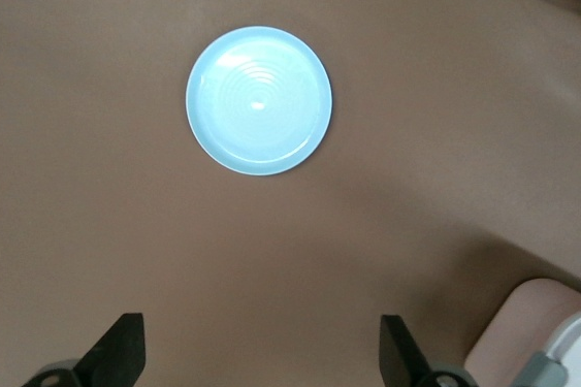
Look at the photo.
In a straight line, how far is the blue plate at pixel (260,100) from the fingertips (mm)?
394 mm
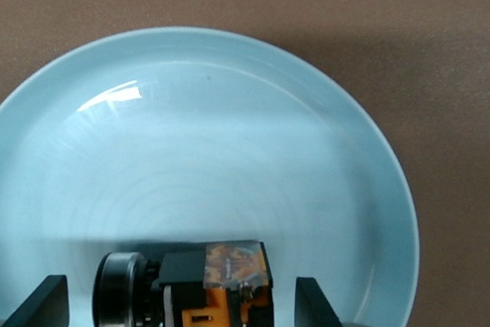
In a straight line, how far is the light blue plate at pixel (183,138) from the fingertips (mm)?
68 mm
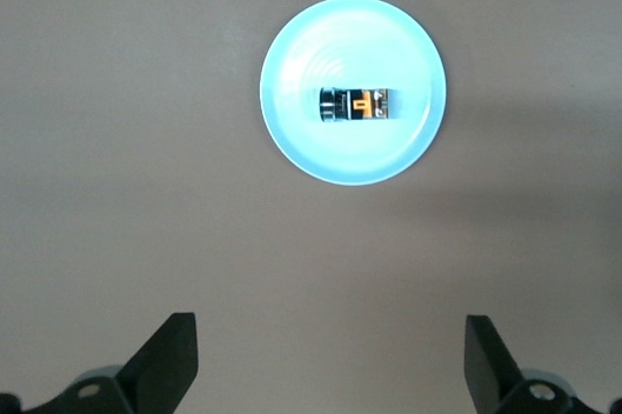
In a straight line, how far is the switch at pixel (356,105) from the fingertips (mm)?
299 mm
